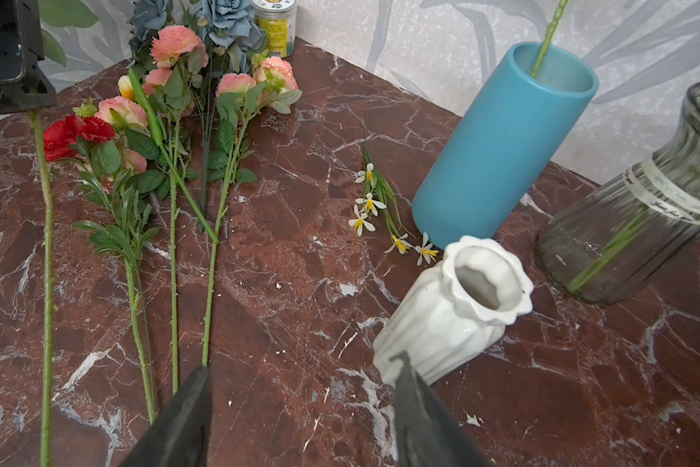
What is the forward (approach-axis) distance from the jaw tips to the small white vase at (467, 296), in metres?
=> The small white vase at (467, 296): 0.084 m.
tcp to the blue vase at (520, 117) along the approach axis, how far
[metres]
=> 0.212 m or so.
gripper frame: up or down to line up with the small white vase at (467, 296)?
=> It's down in the gripper's frame.
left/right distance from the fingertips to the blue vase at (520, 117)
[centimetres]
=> About 17.9 cm to the right, I think.
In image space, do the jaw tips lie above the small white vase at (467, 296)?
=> No.
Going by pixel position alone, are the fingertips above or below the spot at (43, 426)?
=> The fingertips appear above the spot at (43, 426) in the picture.
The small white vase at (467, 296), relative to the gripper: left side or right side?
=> For the small white vase at (467, 296), it's right.
